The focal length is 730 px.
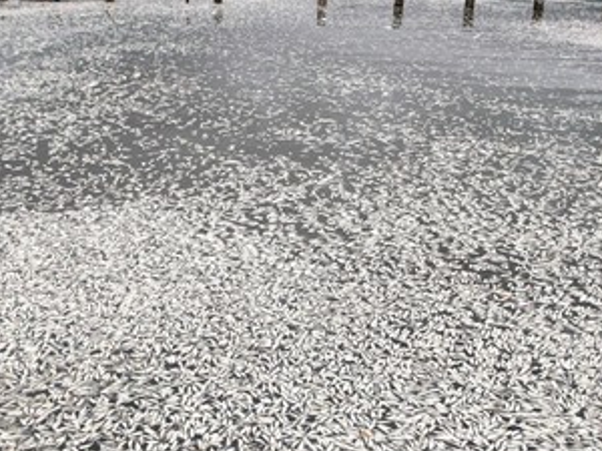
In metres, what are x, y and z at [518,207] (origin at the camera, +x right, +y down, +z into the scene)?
(3.65, -0.30, 12.26)

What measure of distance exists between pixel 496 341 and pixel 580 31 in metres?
29.3

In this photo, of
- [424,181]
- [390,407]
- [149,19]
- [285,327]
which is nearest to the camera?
[390,407]

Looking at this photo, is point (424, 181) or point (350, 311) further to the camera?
point (424, 181)

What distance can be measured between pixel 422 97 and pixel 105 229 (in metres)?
11.4

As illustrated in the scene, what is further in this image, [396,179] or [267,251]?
[396,179]

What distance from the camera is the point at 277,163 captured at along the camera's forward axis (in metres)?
14.0

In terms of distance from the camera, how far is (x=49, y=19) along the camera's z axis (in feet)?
105

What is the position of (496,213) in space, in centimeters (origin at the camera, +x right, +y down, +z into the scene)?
(321, -20, 1199)

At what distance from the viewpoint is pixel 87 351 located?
25.7 ft

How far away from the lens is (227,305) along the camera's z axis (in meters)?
8.88

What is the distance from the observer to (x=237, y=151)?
14693 mm

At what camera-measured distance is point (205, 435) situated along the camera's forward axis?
21.8 ft

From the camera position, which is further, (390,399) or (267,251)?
(267,251)

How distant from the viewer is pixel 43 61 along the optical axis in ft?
75.1

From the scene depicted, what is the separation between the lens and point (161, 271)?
966cm

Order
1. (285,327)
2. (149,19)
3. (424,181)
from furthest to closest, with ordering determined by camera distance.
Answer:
(149,19) → (424,181) → (285,327)

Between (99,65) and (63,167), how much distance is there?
10.1m

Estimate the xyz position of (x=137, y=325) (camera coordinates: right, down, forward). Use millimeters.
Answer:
(-1893, 1160, 8382)

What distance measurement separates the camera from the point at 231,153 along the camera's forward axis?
1456 cm

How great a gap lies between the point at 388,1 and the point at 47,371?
128 ft

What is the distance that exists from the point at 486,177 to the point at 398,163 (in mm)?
1710

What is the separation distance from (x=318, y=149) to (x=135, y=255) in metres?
5.90
